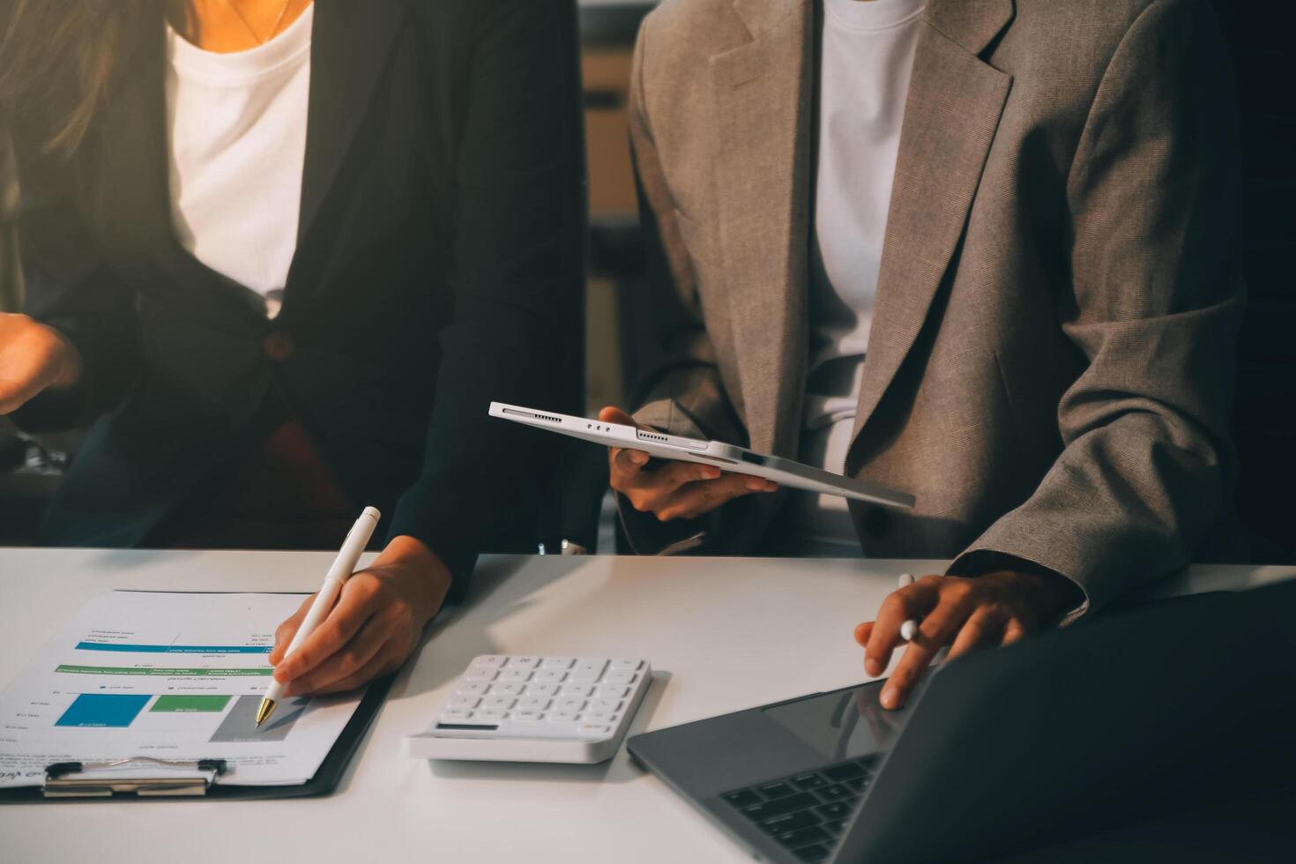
Q1. The white pen located at column 327, row 595: how wide? I need it in centimeters.
A1. 1.1 cm.

Q2. Measure the white pen located at column 327, row 595 for me, longest side. I need it in centimeters.
A2. 14.9 cm.

Q3. How long is it, the white calculator located at column 535, row 709? I need it in centimeters.
A3. 13.7 cm.

Q4. Find the depth of the clipboard clip located at column 130, row 785. I need it in centimeters.
A4. 81.6 cm.

Q5. wondering how long the clipboard clip located at column 130, row 785 is
I need it in centimeters.
A5. 9.9 cm.

